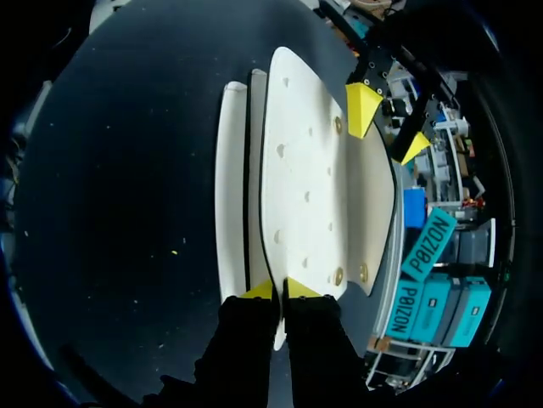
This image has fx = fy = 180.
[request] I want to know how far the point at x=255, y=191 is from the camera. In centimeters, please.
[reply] 13.2 cm.
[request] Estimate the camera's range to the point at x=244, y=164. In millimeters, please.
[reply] 135 mm.
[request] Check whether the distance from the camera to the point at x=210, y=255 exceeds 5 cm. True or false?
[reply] True.
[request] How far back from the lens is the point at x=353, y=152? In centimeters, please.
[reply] 16.2 cm.
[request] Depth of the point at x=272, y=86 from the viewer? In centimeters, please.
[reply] 8.7 cm.
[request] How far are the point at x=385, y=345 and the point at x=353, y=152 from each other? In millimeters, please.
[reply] 1122 mm.
